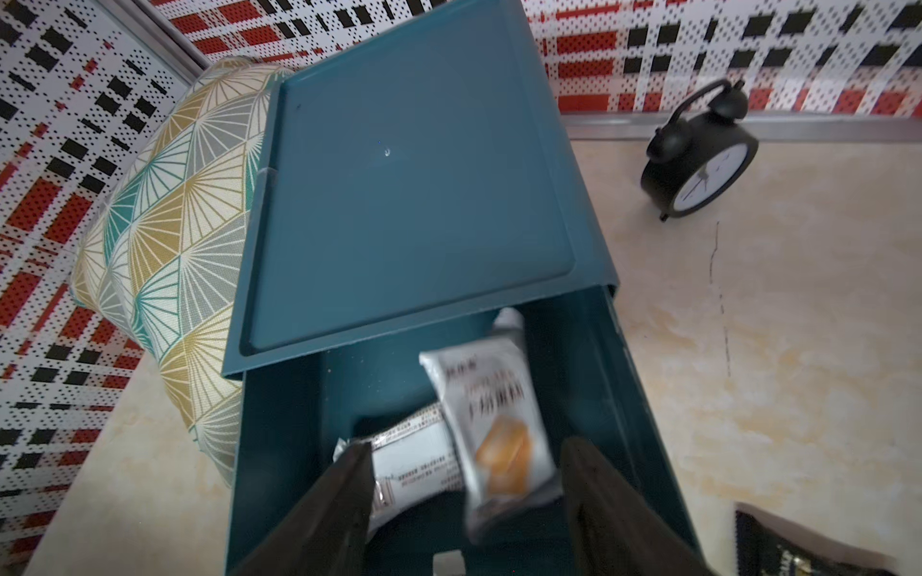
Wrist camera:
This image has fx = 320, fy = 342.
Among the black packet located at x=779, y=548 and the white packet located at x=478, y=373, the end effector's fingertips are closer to the white packet.
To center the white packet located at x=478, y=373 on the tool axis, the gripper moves 0.7 centimetres right and 3.1 centimetres down.
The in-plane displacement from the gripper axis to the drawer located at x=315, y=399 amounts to 9.7 centimetres left and 6.7 centimetres down.
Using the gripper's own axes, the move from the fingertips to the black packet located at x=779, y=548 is 22.2 centimetres right, 17.0 centimetres down and 6.4 centimetres forward.
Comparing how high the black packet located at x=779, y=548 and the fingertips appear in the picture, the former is lower.
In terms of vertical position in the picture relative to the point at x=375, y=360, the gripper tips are further down.
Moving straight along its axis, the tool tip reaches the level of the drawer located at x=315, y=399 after 9.2 centimetres.
